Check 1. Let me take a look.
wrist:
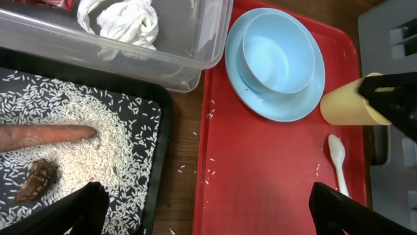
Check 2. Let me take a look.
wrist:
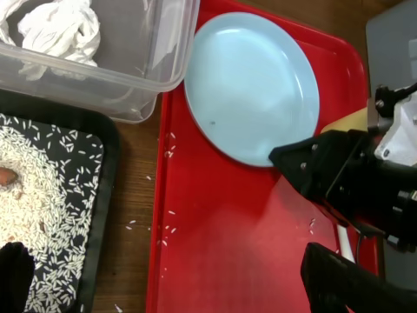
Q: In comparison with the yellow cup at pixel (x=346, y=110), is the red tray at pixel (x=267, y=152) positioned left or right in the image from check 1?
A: left
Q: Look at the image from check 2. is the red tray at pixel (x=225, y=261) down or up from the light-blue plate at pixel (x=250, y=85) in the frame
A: down
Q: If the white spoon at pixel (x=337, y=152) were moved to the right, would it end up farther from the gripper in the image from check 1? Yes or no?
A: yes
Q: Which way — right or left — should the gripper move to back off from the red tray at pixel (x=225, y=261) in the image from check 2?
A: left
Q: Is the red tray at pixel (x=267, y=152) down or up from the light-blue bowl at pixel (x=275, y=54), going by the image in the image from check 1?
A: down
